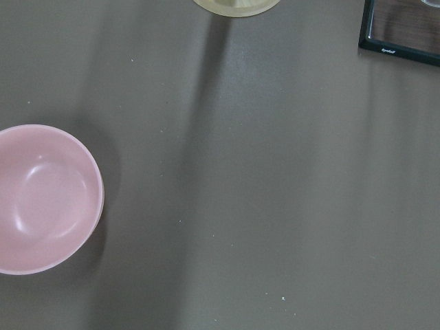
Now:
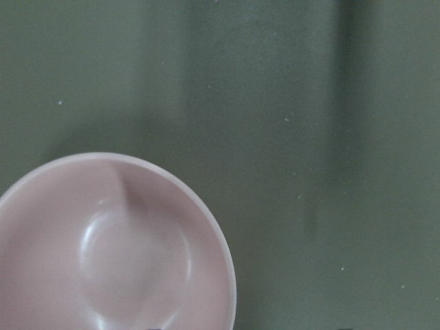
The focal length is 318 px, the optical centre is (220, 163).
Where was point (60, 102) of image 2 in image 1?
[29, 102]
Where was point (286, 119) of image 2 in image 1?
[161, 131]
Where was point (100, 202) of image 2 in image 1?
[40, 160]
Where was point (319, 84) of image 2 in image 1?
[182, 115]
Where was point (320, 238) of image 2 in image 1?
[168, 201]
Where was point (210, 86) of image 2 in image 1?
[120, 106]
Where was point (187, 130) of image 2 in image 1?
[102, 128]
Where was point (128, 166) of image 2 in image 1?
[58, 135]
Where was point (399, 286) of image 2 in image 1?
[210, 235]
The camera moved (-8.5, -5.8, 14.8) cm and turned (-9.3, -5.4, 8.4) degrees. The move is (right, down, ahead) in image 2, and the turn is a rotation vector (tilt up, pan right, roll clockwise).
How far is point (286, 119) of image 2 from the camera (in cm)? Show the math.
Match in image 1: (161, 131)
Lens distortion: small
With the camera's turn undone = (161, 131) rotated by (9.3, 5.4, -8.4) degrees = (182, 86)
Disparity in x = 182 − 286 = -104 px
Pixels from centre = 182 − 220 = -38 px
Depth = (focal length × move right − pixels from centre × move ahead) ÷ disparity = (318 × (-8.5) − (-38) × 14.8) ÷ (-104) = (-2703 − (-562.4)) ÷ (-104) = -2140.6 ÷ (-104) = 20.6 cm
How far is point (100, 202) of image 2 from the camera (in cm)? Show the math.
Match in image 1: (40, 160)
Lens distortion: small
With the camera's turn undone = (40, 160) rotated by (9.3, 5.4, -8.4) degrees = (74, 133)
Disparity in y = 133 − 202 = -69 px
Pixels from centre = 133 − 163 = -30 px
Depth = (focal length × move down − pixels from centre × move ahead) ÷ disparity = (318 × (-5.8) − (-30) × 14.8) ÷ (-69) = (-1844.4 − (-444)) ÷ (-69) = -1400.4 ÷ (-69) = 20.3 cm
